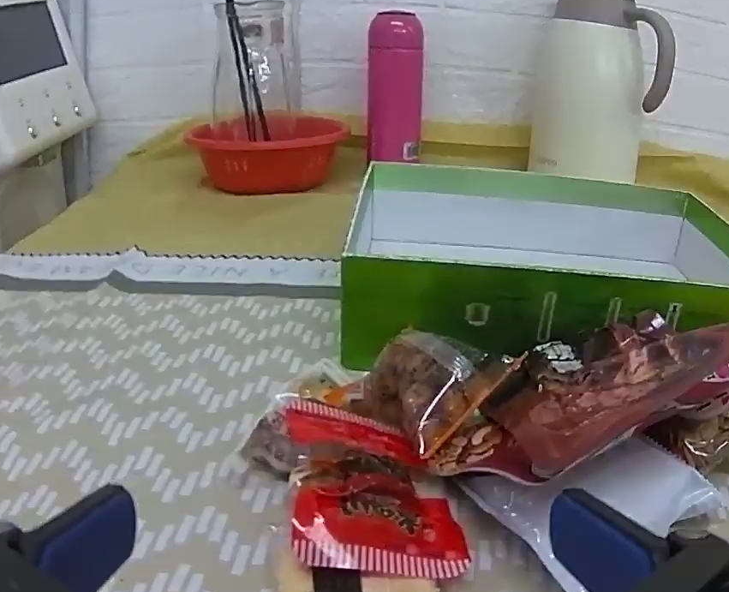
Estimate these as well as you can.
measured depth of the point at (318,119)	30.3 inches.
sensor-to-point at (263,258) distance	20.1 inches.
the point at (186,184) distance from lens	28.1 inches.
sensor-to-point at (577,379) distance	10.4 inches.
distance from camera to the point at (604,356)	10.8 inches.
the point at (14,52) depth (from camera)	24.3 inches.
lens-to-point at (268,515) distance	10.1 inches.
